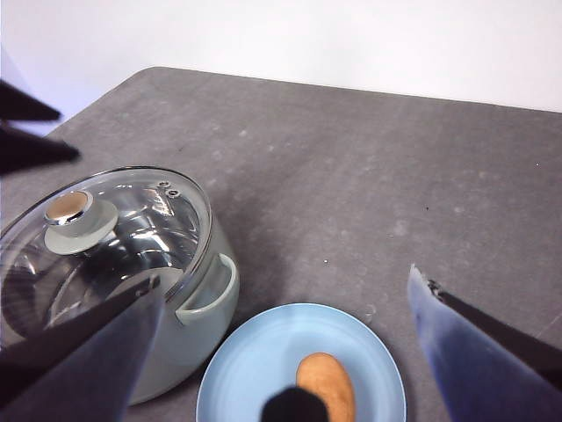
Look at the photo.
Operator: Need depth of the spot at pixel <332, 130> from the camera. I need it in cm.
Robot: 71.5 cm.
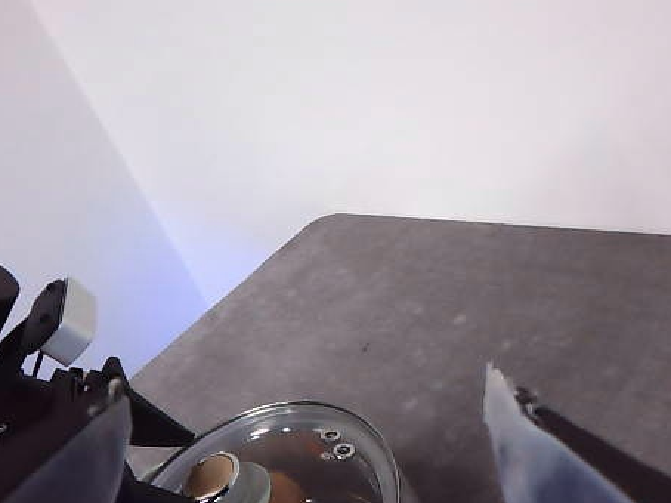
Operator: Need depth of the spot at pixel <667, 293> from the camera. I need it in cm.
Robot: 70.6 cm.
